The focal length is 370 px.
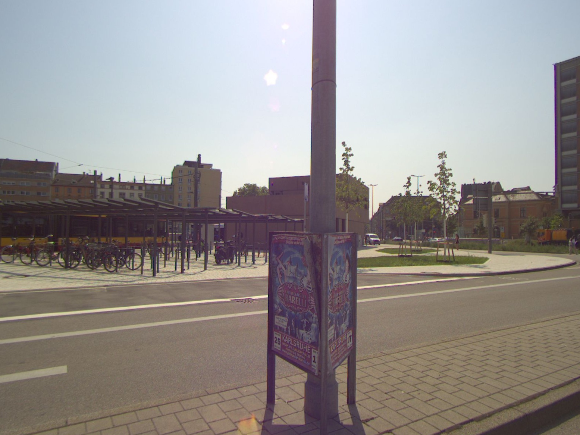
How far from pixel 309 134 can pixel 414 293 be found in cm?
733

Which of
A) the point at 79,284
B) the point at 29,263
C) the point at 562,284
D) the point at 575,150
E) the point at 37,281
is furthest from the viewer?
the point at 575,150

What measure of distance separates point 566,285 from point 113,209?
1563 centimetres

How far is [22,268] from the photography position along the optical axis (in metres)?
13.1

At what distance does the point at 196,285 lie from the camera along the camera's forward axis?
31.6ft

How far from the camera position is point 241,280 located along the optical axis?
10799 mm

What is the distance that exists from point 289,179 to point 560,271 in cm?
2921

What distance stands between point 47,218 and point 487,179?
118 feet

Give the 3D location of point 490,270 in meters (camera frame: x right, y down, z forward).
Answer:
(7.49, 1.91, 14.24)

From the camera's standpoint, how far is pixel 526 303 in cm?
775

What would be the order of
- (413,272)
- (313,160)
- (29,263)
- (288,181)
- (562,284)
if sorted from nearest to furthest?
(313,160) → (562,284) → (413,272) → (29,263) → (288,181)

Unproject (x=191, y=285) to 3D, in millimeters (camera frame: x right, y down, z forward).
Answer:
(-2630, 1744, 9646)

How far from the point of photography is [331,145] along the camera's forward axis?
2666 millimetres

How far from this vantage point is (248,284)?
10.3 m

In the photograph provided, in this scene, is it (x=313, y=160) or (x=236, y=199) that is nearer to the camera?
(x=313, y=160)

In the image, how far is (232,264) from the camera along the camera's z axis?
16928 millimetres

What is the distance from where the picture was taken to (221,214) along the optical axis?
1799 cm

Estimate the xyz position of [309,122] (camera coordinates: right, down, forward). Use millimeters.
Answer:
(139, -654, 2659)

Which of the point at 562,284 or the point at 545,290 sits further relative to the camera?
the point at 562,284

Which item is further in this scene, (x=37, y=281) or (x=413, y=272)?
(x=413, y=272)

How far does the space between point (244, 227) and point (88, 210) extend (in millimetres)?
18055

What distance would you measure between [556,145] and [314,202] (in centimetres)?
9985

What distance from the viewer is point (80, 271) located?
1266 cm
